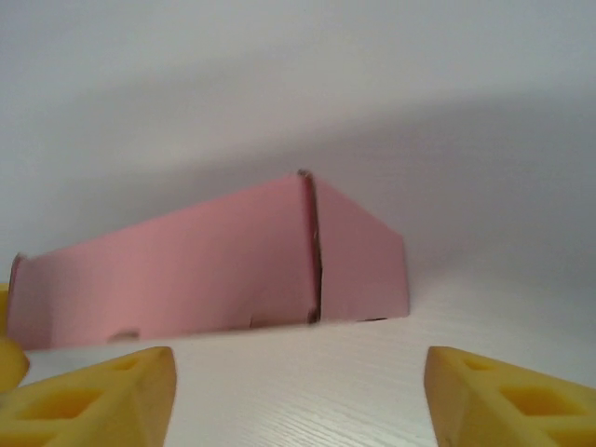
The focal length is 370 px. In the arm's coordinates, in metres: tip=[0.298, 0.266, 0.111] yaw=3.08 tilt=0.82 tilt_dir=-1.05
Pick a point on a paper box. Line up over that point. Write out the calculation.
Paper box: at (186, 270)
Spot straight below the gripper: (403, 332)
Gap right in the image ≈ -0.031 m
Gap up in the image ≈ 0.024 m
Image right, in the arm's axes = (cos(yaw), sin(yaw)) = (cos(3.08), sin(3.08)) = (-0.998, 0.062)
Image up, in the arm's axes = (-sin(yaw), cos(yaw)) = (-0.062, -0.998)
Move = gap right · image right + gap up · image up = -0.031 · (-0.998, 0.062) + 0.024 · (-0.062, -0.998) = (0.029, -0.026) m
Goal = tip + move = (0.298, 0.266) + (0.029, -0.026) = (0.327, 0.240) m
Distance to move = √(0.029² + (-0.026)²) = 0.039 m
Lined up before moving (within 0.02 m)? 0.039 ≥ 0.02, so no
